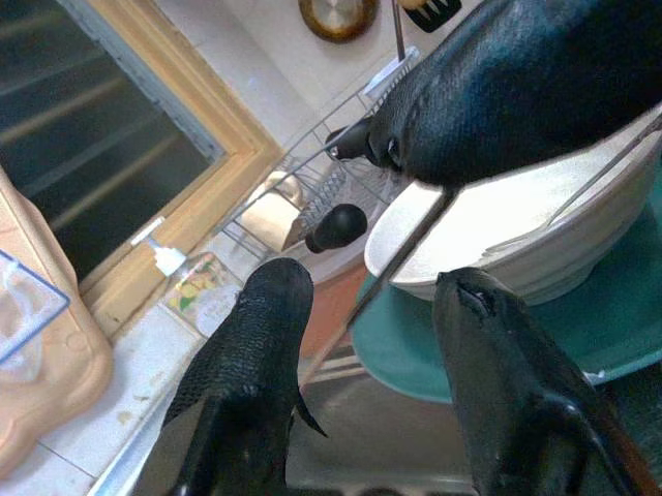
Query: So how much further back is point <150, 411> than point <519, 305>, then?
Result: approx. 39 cm
Query: I'd like the distance from the camera to point <152, 271>.
Result: approx. 54 cm
Query: Distance of point <503, 360> from camera < 3 cm? Return a boolean.
Result: false
Query: How much further away from here is point <108, 25> than point <132, 389>?
Result: approx. 21 cm
Query: Camera-to-point <479, 84> range?
Result: approx. 7 cm
